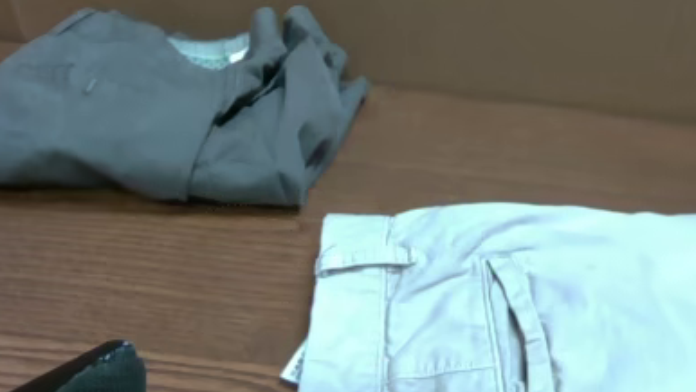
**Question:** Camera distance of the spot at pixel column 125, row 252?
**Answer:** 0.379 m

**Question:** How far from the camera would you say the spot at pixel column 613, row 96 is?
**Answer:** 0.592 m

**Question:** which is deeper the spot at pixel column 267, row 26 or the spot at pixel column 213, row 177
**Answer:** the spot at pixel column 267, row 26

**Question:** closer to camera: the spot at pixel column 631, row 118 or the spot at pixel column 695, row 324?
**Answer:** the spot at pixel column 695, row 324

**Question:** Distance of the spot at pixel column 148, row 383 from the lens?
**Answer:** 0.299 m

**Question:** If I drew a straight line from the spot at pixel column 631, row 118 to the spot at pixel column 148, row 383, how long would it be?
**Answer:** 0.515 m

